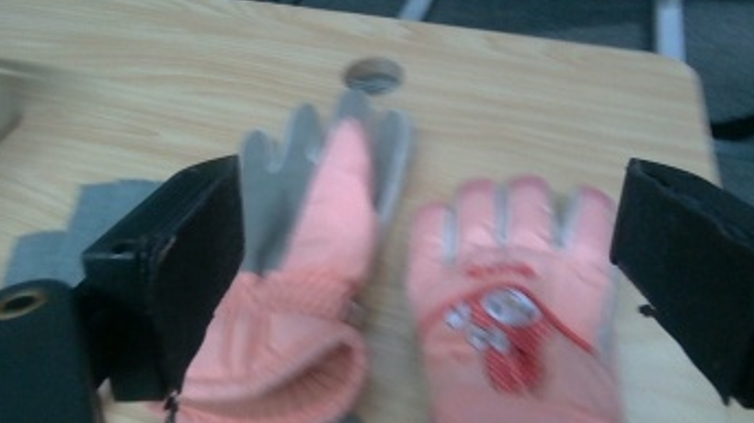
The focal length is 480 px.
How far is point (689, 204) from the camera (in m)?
0.075
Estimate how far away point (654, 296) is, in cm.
8.3
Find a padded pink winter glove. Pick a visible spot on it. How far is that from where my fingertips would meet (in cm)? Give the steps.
Where the fingertips would meet: at (418, 189), depth: about 11.2 cm
Padded pink winter glove: at (511, 272), depth: about 22.0 cm
Ahead = object depth - fingertip depth = 22.0 - 11.2 = 10.8 cm
Right of the fingertips: about 5.2 cm
Down from the fingertips: about 4.5 cm
Distance = sqrt(ahead^2 + right^2 + down^2) = sqrt(10.8^2 + 5.2^2 + 4.5^2) = 12.8 cm
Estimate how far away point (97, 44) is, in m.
0.443
